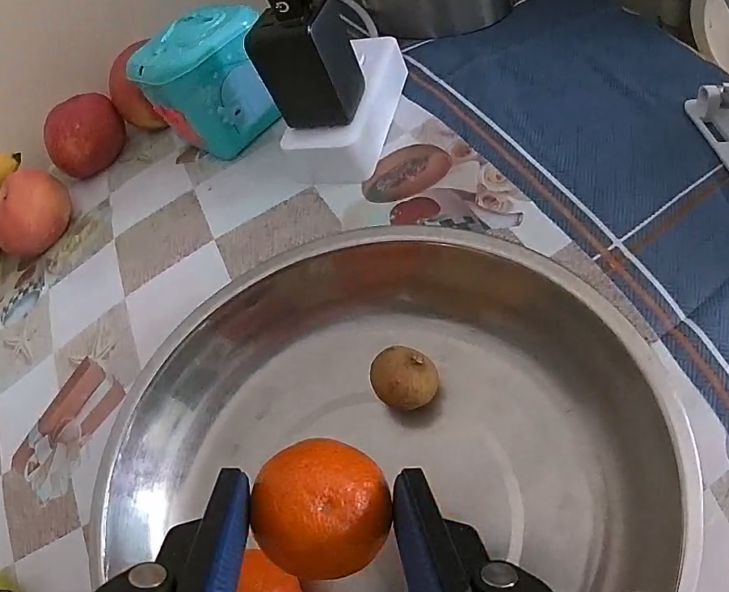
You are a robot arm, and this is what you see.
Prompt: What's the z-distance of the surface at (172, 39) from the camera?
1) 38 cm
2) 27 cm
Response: 2

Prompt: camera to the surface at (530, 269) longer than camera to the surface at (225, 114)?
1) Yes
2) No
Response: 2

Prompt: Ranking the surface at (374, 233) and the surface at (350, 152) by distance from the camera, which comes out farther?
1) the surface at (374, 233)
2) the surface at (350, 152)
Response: 2

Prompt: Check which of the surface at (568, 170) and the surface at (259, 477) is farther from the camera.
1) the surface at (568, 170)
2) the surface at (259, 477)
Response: 1

